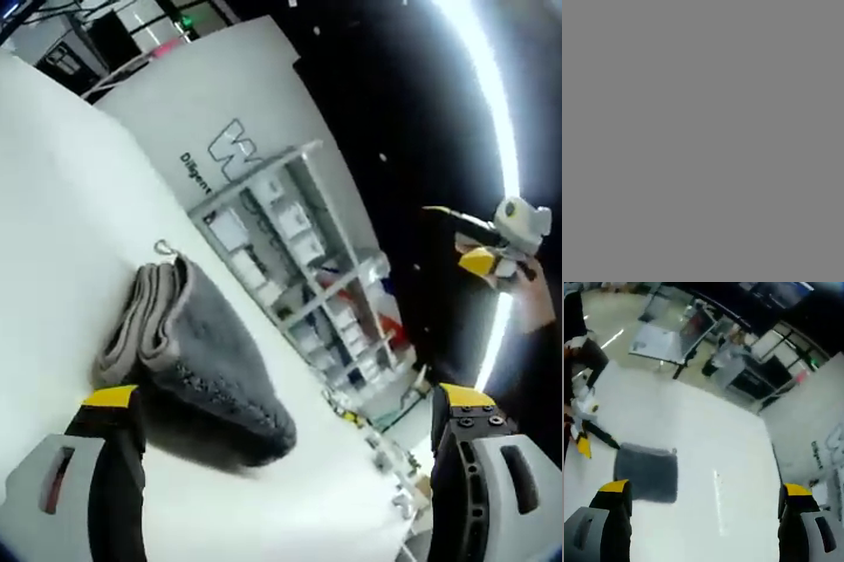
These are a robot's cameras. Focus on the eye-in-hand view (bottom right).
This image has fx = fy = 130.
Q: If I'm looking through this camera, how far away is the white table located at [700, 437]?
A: About 57.7 cm from the camera.
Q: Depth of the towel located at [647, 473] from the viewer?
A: Estimated at 34.6 cm.
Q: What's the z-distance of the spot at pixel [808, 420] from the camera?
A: Somewhere near 202.1 cm.
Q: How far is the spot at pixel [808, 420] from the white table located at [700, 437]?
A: Roughly 257.0 cm.
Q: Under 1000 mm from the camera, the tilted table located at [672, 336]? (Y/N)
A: Y.
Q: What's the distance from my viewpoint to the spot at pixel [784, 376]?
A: 299.2 cm or so.
